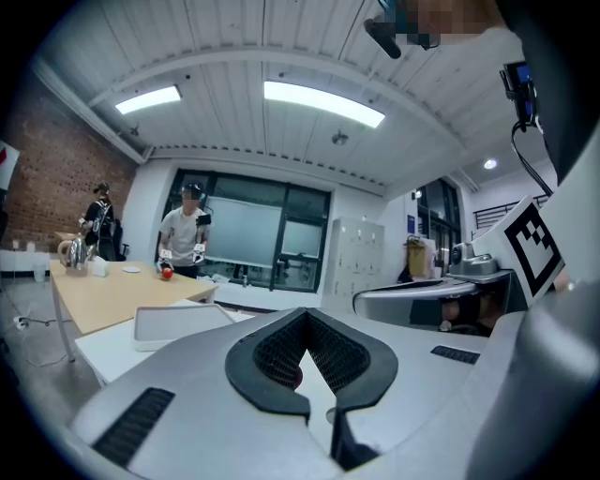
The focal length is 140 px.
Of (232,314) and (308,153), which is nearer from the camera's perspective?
(232,314)

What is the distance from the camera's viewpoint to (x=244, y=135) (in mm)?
1913

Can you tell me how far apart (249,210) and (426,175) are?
328.0 centimetres

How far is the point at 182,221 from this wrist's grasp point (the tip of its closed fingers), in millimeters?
1495

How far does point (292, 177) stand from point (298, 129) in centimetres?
96.4

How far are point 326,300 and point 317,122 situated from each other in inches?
103.36

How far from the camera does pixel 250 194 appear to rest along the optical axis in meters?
2.76

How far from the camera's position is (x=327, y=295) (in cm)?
215.9

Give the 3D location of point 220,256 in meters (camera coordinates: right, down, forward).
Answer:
(-1.611, 0.362, 2.493)

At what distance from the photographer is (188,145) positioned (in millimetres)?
2064

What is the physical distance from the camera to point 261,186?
2811 mm

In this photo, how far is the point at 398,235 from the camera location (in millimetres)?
2902

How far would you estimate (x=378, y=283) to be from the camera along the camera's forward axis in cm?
220.6

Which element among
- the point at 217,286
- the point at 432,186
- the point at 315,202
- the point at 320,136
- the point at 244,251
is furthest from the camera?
the point at 432,186

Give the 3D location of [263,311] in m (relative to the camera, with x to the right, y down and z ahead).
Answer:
(-0.701, 1.281, 2.241)

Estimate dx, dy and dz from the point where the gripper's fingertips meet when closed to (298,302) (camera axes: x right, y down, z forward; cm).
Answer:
(-11.3, 109.5, 227.5)

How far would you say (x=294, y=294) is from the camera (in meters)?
2.52

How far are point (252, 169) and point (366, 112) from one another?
7.005 feet

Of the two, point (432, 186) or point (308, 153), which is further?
point (432, 186)

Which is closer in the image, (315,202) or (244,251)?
(244,251)

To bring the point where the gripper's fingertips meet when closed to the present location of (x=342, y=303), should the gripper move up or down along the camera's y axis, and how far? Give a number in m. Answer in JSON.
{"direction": "down", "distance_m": 0.974}

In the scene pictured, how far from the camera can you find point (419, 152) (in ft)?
5.34

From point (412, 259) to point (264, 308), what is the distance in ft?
9.86

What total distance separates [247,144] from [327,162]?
1474mm

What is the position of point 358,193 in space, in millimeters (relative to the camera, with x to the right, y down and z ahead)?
(1136, -930, 2815)

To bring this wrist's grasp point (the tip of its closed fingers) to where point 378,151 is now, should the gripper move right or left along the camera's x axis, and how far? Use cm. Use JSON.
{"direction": "right", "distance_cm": 115.1}

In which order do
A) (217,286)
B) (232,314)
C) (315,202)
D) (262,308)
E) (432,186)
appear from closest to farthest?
(232,314) < (217,286) < (262,308) < (315,202) < (432,186)
